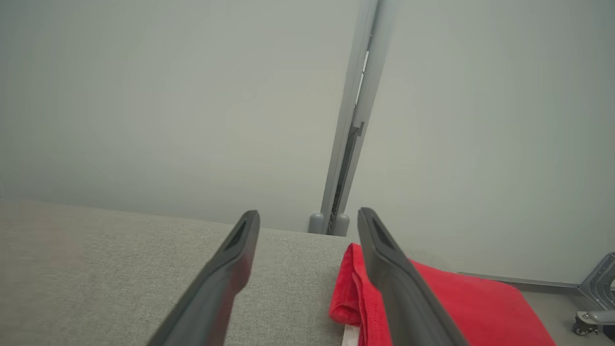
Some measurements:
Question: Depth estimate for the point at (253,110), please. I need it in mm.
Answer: 579mm

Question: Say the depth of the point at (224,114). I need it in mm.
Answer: 582mm

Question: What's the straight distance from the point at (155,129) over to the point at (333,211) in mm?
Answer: 502mm

